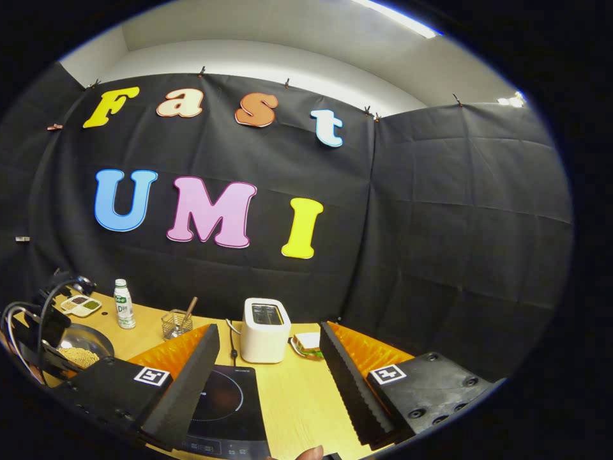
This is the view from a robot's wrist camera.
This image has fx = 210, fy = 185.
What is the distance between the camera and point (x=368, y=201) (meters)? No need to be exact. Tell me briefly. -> Looking through the camera, point (x=368, y=201) is about 1.14m away.
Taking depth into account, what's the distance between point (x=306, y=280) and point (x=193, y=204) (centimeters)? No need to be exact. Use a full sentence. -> The segment joining point (x=306, y=280) and point (x=193, y=204) has a length of 68cm.
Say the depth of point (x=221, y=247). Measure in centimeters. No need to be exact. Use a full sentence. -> Relative to the camera, point (x=221, y=247) sits at a depth of 85cm.
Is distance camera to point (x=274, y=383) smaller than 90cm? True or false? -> true
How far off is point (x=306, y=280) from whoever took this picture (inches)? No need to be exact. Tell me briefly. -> The depth of point (x=306, y=280) is 39in.
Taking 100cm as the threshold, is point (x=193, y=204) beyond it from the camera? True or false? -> false
